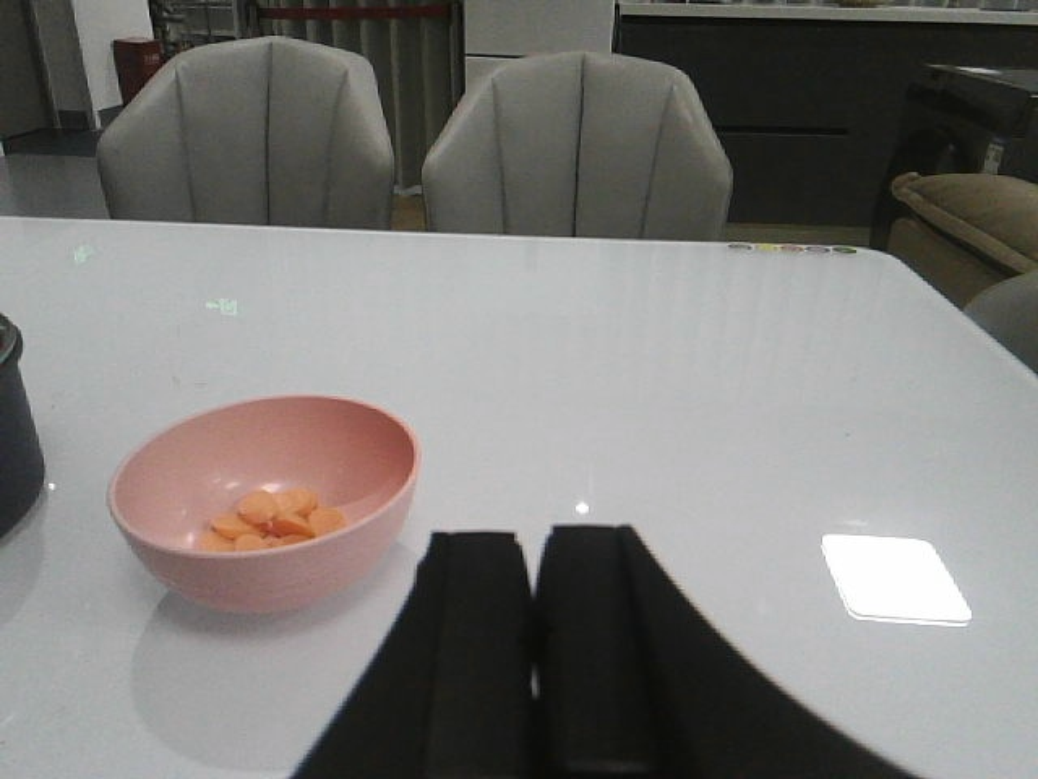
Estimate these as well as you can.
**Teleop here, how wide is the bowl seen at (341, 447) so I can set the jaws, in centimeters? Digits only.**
12.1

